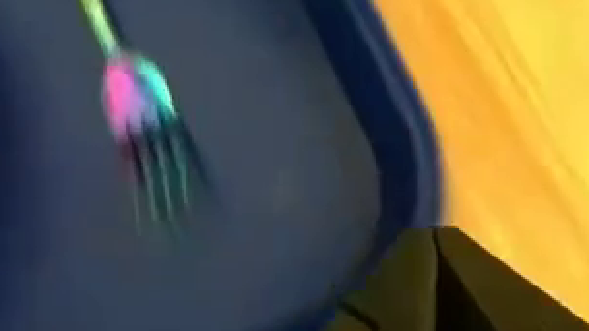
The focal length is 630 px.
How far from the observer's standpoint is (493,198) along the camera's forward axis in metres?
0.22

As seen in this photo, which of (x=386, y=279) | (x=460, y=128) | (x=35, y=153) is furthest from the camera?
(x=35, y=153)

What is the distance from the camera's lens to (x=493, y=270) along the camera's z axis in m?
0.08

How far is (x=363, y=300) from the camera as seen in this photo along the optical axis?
0.08 m

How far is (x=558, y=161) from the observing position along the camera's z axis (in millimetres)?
220

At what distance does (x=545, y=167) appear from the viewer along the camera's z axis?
22.1cm

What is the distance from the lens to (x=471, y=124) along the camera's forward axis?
0.23 m

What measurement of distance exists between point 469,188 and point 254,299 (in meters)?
0.09

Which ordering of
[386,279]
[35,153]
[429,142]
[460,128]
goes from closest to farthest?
[386,279]
[429,142]
[460,128]
[35,153]

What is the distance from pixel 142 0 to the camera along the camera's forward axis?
249 mm

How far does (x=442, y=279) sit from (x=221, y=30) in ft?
0.59

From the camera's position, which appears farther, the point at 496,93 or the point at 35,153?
the point at 35,153

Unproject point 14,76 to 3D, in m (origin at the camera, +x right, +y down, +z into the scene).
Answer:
(-0.105, -0.034, 0.253)

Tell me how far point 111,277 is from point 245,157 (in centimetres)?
6.4

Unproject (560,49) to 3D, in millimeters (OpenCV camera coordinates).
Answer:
(100, -44, 225)

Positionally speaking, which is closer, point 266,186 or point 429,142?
point 429,142

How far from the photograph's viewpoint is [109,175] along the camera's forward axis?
0.24m

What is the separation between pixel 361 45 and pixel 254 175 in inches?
2.40

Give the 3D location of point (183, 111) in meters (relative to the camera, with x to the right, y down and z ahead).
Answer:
(-0.040, -0.020, 0.242)

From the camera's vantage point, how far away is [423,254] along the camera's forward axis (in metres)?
0.09

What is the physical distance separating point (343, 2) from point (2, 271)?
6.18 inches

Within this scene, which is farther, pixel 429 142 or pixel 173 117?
pixel 173 117

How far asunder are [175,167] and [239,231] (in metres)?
0.03
